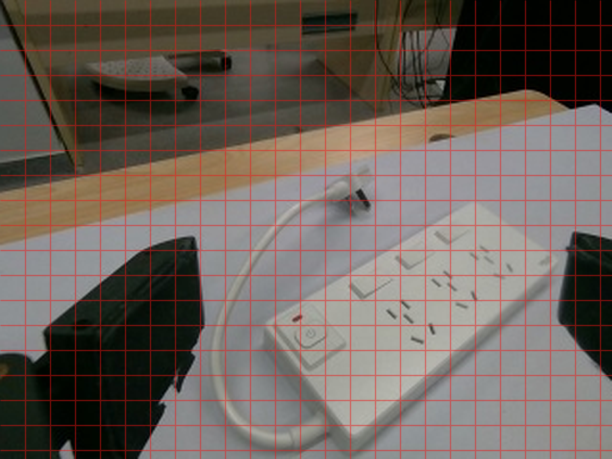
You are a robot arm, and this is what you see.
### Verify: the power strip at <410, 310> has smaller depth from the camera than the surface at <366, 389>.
no

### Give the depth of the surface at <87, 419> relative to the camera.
It's about 6.3 centimeters away.

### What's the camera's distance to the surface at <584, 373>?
Roughly 26.3 centimeters from the viewpoint.

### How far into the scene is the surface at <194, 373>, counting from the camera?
Maybe 25.7 centimeters.

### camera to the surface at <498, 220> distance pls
Estimated at 33.3 centimeters.

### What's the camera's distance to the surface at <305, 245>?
It's 33.9 centimeters away.

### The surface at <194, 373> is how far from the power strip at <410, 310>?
About 14.0 centimeters.

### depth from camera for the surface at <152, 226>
It's about 34.6 centimeters away.

